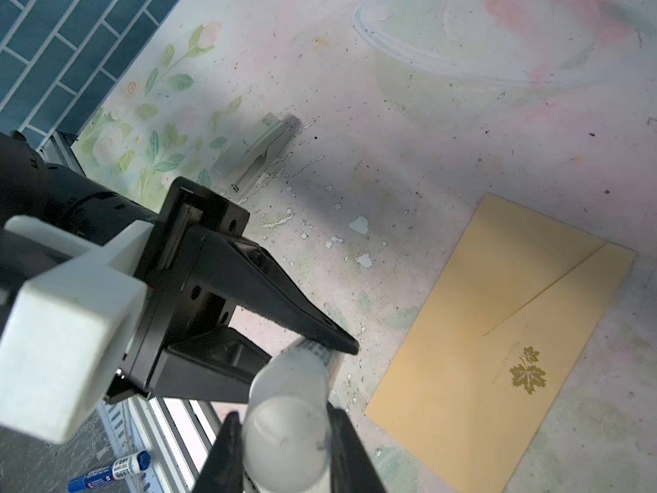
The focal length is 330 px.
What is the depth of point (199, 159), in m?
0.462
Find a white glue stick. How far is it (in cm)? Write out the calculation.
Location: (292, 419)
Opposite edges: (245, 412), (329, 419)
Size in pixels = √((329 - 245)² + (419 - 412)²) = 84 px
Real size ≈ 2.2 cm
Distance = focal length · real size / size in pixels = 330 · 2.2 / 84 = 8.6 cm
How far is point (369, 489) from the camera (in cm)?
6.6
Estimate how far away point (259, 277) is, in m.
0.142
